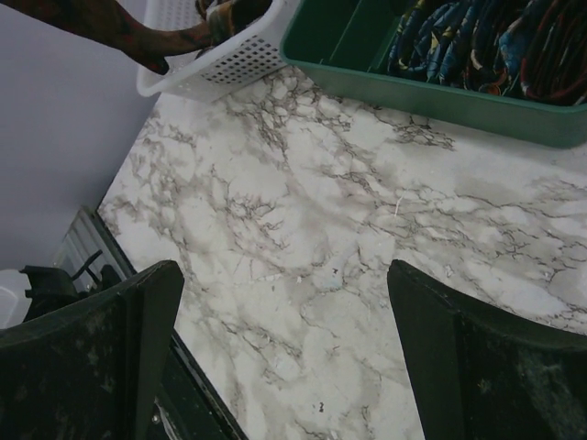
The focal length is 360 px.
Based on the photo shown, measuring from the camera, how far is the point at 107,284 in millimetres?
617

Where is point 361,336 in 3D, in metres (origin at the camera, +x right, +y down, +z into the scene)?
(0.064, 0.112, 0.352)

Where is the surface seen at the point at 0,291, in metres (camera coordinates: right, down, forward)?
(-0.364, 0.084, 0.436)

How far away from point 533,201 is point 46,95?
0.733 meters

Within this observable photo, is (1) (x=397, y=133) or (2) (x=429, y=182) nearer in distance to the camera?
(2) (x=429, y=182)

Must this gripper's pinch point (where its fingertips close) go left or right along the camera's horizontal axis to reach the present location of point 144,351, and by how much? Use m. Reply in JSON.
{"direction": "left", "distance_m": 0.042}

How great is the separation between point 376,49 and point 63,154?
0.603m

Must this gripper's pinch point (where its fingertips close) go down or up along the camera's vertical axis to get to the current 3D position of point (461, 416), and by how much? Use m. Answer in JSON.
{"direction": "down", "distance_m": 0.026}

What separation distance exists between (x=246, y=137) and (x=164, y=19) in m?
0.247

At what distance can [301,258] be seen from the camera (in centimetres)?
41.4

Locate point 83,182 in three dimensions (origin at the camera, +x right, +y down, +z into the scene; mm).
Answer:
(-436, -81, 727)

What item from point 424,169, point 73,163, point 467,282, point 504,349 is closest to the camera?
point 504,349

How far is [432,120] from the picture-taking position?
36.4cm

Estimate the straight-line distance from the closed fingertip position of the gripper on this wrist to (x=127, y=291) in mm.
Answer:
63

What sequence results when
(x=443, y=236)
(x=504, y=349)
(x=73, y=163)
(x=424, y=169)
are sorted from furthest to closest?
(x=73, y=163)
(x=424, y=169)
(x=443, y=236)
(x=504, y=349)

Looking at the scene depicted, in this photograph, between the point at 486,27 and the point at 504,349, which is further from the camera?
the point at 486,27

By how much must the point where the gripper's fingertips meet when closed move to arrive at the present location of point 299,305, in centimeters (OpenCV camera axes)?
(0.9, 7.3, 25.1)

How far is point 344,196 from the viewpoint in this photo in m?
0.401

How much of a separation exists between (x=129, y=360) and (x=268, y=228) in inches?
13.81

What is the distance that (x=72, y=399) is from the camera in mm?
78

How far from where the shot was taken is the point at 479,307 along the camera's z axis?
9.1 cm

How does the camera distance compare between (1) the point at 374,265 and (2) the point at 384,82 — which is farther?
(1) the point at 374,265

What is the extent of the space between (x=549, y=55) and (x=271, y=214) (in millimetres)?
311

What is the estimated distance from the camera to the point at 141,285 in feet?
0.366

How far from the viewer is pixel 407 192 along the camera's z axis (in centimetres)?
36.1

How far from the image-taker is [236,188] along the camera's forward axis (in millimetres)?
502

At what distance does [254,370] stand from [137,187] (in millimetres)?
413
